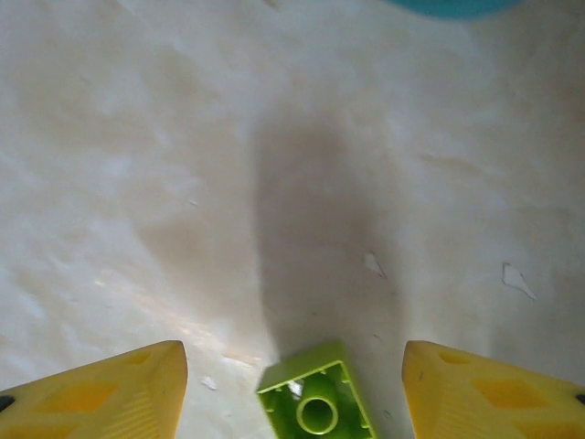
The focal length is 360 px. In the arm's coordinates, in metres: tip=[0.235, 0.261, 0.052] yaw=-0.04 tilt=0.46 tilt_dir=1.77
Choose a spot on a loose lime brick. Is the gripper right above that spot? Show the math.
Loose lime brick: at (315, 407)
Where the gripper would land: (307, 313)
Error right in the picture: about 0.003 m
Error up in the picture: about -0.029 m
Picture right, in the arm's axes = (cos(yaw), sin(yaw)) = (cos(-0.04), sin(-0.04)) = (0.999, -0.040)
Picture up, in the arm's axes = (-sin(yaw), cos(yaw)) = (0.040, 0.999)
Move = error right * picture right + error up * picture up = 0.003 * (0.999, -0.040) + (-0.029) * (0.040, 0.999) = (0.002, -0.029) m
New position = tip + move = (0.235, 0.261) + (0.002, -0.029) = (0.237, 0.232) m
Length of the move = sqrt(0.002^2 + (-0.029)^2) = 0.029 m
Lined up (within 0.02 m)? 0.029 >= 0.02, so no
